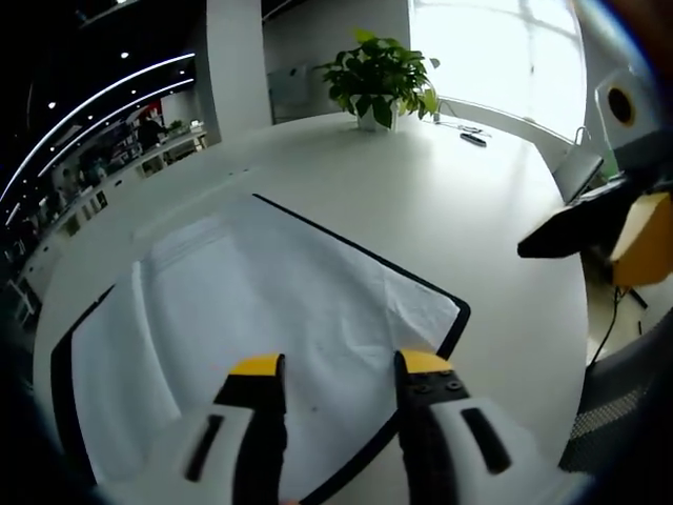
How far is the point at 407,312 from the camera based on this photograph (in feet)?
0.452

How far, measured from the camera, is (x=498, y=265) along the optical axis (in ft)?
0.587

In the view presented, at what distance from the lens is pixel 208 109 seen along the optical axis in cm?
192.8

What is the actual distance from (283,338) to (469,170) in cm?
43.9

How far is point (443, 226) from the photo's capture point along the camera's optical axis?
0.229 m

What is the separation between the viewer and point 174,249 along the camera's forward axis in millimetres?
206

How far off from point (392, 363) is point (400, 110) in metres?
0.785

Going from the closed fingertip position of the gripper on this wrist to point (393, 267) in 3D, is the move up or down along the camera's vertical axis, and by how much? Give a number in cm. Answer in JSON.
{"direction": "up", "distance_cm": 4.6}

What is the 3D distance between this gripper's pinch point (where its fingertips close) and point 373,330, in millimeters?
26

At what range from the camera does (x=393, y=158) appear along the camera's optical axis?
410mm

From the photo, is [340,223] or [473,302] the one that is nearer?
[473,302]

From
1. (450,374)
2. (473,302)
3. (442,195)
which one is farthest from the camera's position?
(442,195)

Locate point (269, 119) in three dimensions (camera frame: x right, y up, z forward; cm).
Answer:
(-92.5, 177.9, 246.5)

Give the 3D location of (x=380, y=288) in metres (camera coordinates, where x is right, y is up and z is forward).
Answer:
(0.029, -0.025, 0.155)

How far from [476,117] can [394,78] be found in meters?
1.710

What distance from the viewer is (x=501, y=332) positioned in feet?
0.419

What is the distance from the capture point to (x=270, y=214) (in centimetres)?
25.8

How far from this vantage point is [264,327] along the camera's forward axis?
0.138 meters

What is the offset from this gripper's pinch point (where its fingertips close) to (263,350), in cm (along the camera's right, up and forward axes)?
(-5.1, -0.3, 0.9)

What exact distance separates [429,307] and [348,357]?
6.5 cm

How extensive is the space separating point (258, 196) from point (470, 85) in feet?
7.295

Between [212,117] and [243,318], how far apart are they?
2850 mm

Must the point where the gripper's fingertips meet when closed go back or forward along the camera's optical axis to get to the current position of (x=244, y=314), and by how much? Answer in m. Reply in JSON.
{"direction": "forward", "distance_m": 0.030}

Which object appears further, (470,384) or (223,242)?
(223,242)

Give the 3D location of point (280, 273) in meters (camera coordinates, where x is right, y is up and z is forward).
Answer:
(-0.048, -0.016, 0.177)

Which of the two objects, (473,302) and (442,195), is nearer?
(473,302)

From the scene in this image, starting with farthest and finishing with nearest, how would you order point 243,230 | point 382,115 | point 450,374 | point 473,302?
point 382,115
point 243,230
point 473,302
point 450,374
